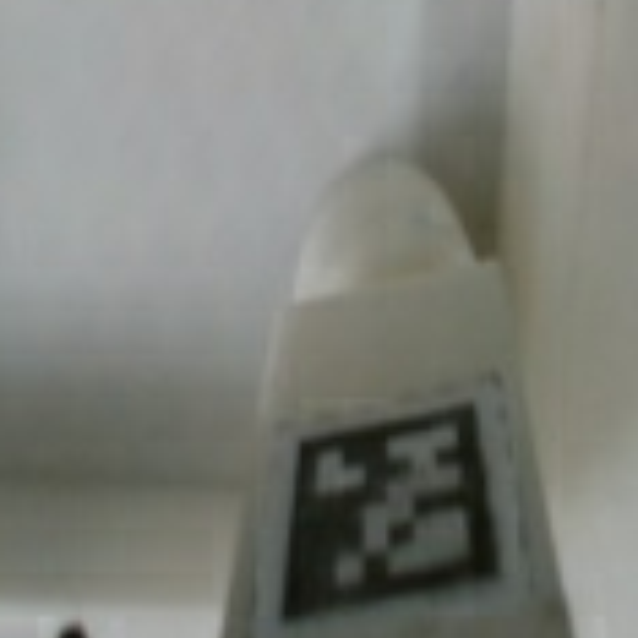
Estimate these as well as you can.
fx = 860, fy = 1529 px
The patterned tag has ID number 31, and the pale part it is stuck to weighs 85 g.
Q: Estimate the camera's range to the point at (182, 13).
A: ~14.5 cm
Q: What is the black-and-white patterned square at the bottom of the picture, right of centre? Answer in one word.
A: Marker
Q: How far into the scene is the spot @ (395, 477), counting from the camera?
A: ~8.4 cm
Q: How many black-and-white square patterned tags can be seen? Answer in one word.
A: One
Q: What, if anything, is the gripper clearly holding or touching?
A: No object can clearly be seen in the gripper's grasp.
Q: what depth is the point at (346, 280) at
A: ~13.4 cm
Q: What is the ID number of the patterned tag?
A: ID number 31
